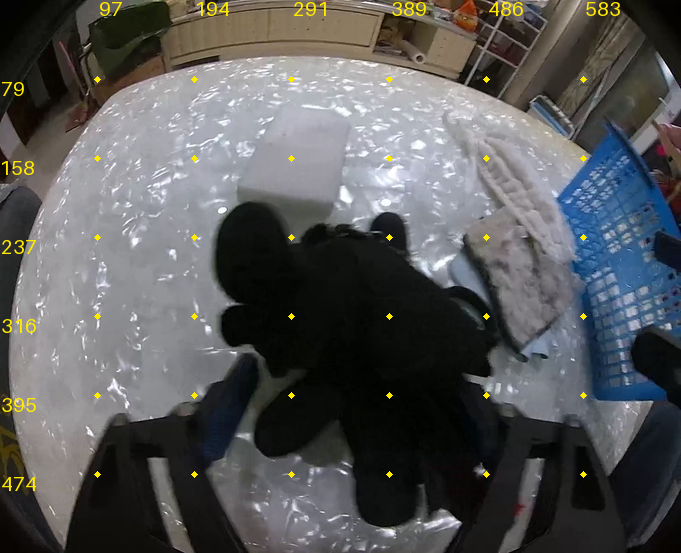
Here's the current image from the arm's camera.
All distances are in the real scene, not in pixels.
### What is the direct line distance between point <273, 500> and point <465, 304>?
about 15.9 cm

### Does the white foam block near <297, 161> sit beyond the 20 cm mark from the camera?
no

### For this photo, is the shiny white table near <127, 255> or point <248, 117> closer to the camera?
the shiny white table near <127, 255>

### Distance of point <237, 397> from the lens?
about 8.7 cm

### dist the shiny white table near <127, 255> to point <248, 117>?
about 15.1 cm

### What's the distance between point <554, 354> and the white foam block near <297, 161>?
about 23.7 cm

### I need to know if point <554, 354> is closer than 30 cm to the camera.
yes

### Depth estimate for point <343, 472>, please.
about 10.9 cm

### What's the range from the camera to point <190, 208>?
about 14.5 cm

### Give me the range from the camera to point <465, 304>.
about 15.0 cm

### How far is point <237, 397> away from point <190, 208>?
about 12.5 cm

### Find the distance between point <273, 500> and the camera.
about 9.7 cm

